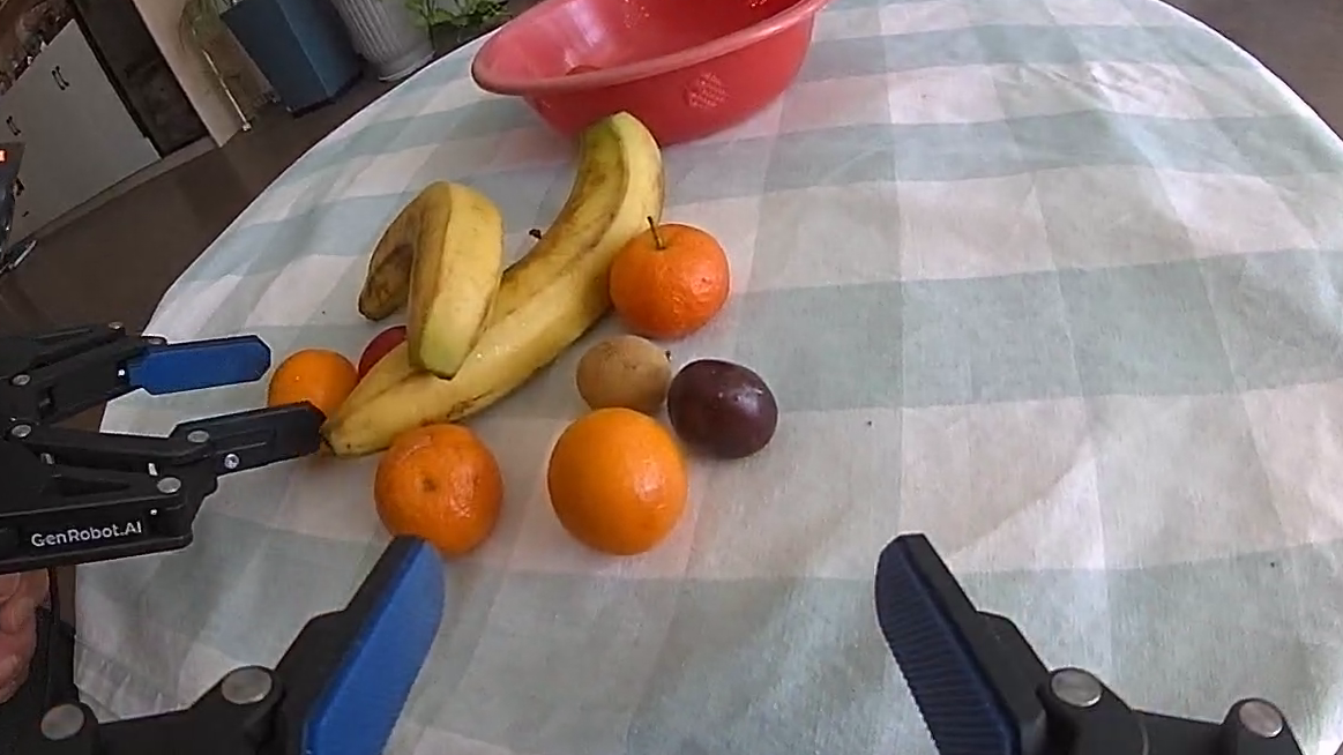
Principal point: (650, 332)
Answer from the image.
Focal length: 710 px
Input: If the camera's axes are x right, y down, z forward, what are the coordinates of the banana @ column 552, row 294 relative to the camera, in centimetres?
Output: -3.3, -2.1, 22.8
